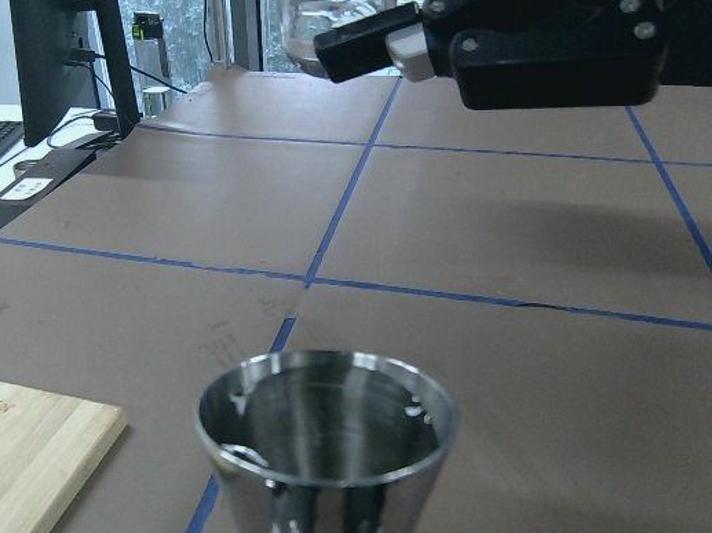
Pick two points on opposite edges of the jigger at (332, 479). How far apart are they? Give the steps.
Actual span: about 4.5 cm
Edge pixels: (218, 479), (435, 479)
Span in pixels = 435 - 218 = 217 px
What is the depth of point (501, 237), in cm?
71.9
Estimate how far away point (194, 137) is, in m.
1.049
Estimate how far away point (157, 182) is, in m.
0.894
